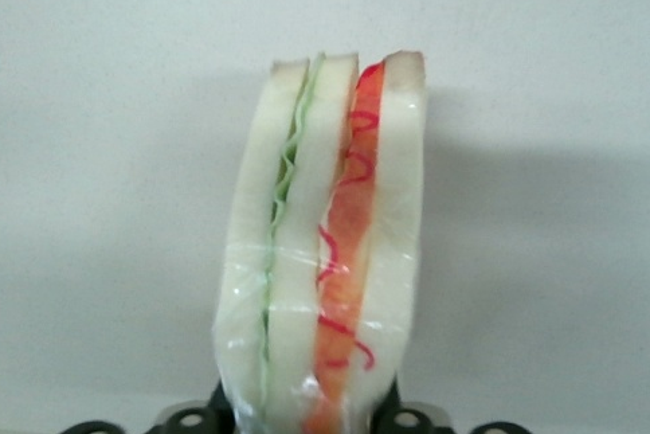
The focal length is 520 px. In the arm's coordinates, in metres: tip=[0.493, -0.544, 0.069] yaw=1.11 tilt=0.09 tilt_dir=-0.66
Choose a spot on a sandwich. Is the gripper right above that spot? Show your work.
Sandwich: pixel (322, 284)
Spot straight below the gripper: (315, 376)
Error right in the image: about 0.005 m
Error up in the image: about 0.045 m
Image right, in the arm's axes = (cos(yaw), sin(yaw)) = (cos(1.11), sin(1.11)) = (0.445, 0.896)
Image up, in the arm's axes = (-sin(yaw), cos(yaw)) = (-0.896, 0.445)
Move = error right * image right + error up * image up = 0.005 * (0.445, 0.896) + 0.045 * (-0.896, 0.445) = (-0.038, 0.025) m
New position = tip + move = (0.493, -0.544) + (-0.038, 0.025) = (0.455, -0.519) m
Distance to move = sqrt((-0.038)^2 + 0.025^2) = 0.045 m
Lined up (within 0.02 m)? 0.045 >= 0.02, so no
